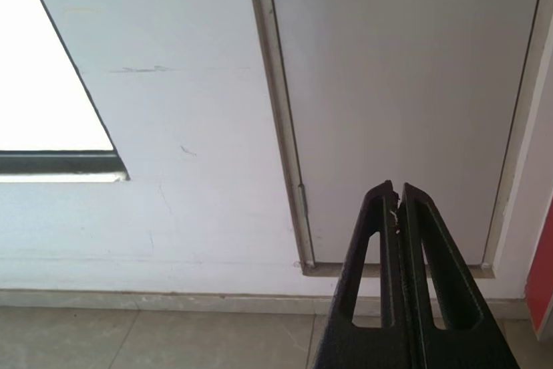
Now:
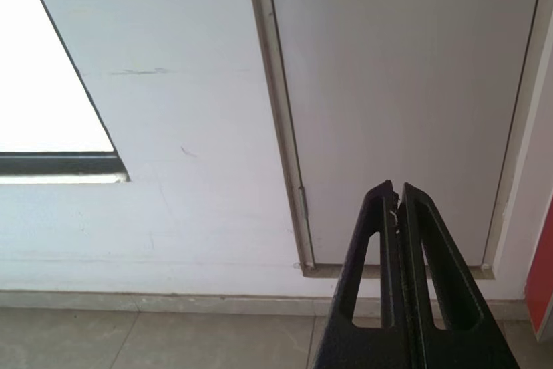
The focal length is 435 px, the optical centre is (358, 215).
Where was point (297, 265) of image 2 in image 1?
[297, 263]
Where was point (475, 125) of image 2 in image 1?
[475, 123]
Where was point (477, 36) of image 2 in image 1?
[477, 34]
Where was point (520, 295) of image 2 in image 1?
[520, 294]
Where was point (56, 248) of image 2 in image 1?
[56, 246]
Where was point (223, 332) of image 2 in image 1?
[223, 331]
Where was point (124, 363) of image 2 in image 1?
[124, 362]
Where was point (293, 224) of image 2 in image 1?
[293, 223]
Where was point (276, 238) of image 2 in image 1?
[276, 237]
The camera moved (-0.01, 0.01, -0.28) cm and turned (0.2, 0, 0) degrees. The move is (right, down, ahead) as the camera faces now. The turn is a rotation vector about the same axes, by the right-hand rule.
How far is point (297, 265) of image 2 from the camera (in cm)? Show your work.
In image 1: (297, 263)
Lens distortion: small
With the camera's turn undone = (297, 263) rotated by (-0.2, 0, 0) degrees = (297, 265)
Shift in x = 297 − 297 = 0 px, too small to triangulate
Depth by eye ≈ 129.9 cm
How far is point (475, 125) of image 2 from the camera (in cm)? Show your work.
In image 1: (475, 123)
Lens distortion: small
With the camera's turn undone = (475, 123) rotated by (-0.2, 0, 0) degrees = (475, 125)
Shift in x = 475 − 475 = 0 px, too small to triangulate
Depth by eye ≈ 99.9 cm
